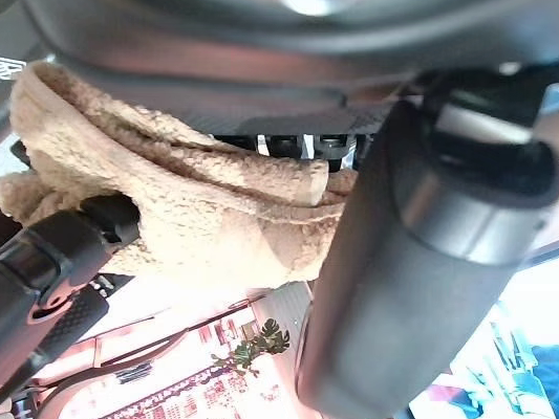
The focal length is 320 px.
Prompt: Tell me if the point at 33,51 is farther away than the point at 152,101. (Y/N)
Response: Y

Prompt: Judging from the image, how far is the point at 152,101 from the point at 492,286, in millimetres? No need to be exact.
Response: 79

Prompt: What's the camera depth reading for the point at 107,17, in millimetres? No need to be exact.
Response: 51

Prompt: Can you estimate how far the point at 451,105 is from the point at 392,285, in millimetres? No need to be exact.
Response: 37

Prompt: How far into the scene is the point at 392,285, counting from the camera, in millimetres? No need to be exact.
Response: 63

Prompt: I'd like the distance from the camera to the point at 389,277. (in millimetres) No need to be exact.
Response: 63

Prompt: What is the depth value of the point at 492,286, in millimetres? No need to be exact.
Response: 57

